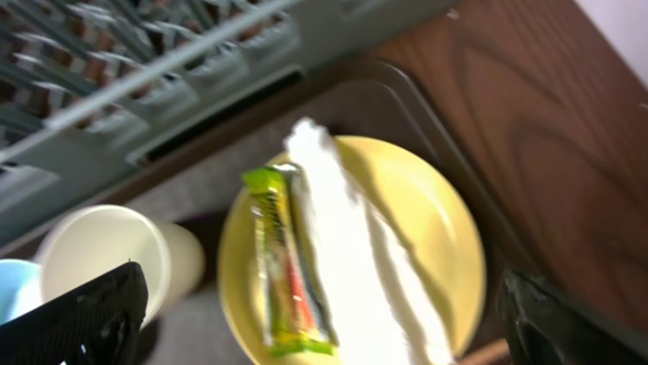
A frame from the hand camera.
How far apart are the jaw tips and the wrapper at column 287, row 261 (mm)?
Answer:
approx. 167 millimetres
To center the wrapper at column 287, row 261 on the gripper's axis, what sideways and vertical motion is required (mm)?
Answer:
left 23 millimetres; down 99 millimetres
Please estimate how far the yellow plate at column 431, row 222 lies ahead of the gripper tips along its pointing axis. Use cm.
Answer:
approx. 15.7 centimetres
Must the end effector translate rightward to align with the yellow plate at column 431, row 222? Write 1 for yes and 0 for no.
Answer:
1
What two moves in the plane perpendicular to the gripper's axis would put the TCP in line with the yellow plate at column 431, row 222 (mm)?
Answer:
right 85 millimetres; down 81 millimetres
